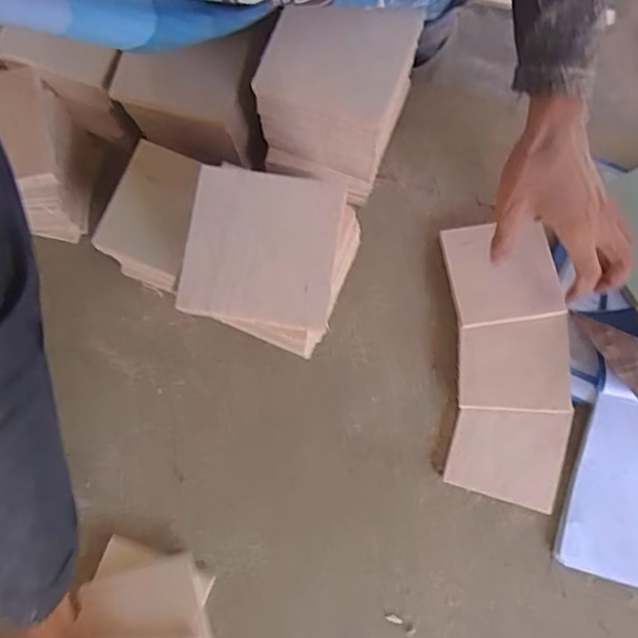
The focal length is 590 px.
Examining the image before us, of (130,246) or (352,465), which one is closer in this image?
(130,246)

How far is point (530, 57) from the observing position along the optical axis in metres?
0.45

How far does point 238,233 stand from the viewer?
0.40 meters

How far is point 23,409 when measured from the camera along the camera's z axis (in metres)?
0.41

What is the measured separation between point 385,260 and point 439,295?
63 millimetres

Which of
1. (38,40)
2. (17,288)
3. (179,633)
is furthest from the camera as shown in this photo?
(179,633)

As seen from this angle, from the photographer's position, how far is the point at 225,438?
56.0 cm

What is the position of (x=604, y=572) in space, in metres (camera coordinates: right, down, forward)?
(0.254, 0.226, 0.523)

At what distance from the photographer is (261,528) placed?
0.54 m

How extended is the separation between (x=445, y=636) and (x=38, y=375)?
409mm

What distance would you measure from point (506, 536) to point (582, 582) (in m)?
0.07

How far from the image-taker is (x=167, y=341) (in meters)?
0.57

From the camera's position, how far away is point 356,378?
56.6cm

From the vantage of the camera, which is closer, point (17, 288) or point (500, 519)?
point (17, 288)

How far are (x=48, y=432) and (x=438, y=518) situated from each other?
0.34 metres

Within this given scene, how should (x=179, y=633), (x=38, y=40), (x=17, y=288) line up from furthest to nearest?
(x=179, y=633)
(x=38, y=40)
(x=17, y=288)

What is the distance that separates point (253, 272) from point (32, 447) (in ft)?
0.66

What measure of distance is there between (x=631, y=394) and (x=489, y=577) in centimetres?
20.9

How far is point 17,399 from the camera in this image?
1.335 ft

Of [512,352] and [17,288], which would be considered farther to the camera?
[512,352]

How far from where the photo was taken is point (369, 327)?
1.881 feet

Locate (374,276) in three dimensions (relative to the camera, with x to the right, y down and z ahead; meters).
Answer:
(0.055, -0.042, 0.584)

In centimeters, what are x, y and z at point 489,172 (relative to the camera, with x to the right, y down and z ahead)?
(17.2, -14.8, 59.5)
